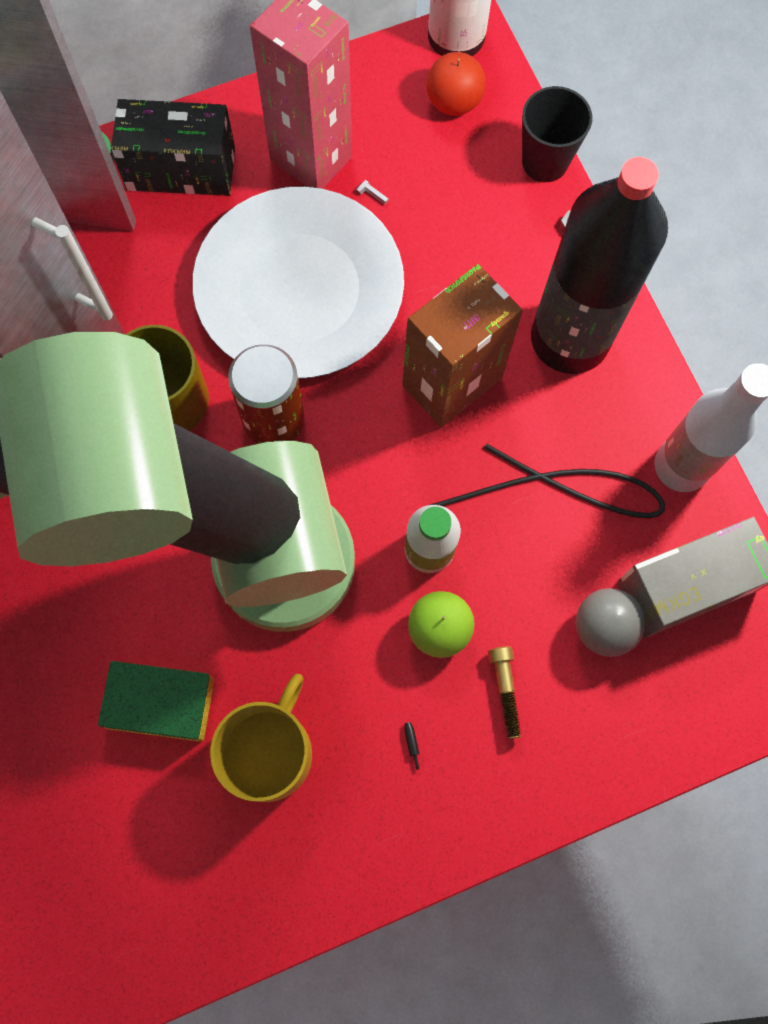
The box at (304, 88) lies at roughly 1040 mm from the camera.
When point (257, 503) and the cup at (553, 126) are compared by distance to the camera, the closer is point (257, 503).
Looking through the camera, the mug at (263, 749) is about 1042 mm away.
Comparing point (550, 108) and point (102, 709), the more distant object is point (550, 108).
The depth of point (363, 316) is 1162 mm.
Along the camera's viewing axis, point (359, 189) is 1206 mm out.
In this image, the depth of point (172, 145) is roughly 1137 mm.
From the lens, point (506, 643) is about 1077 mm away.
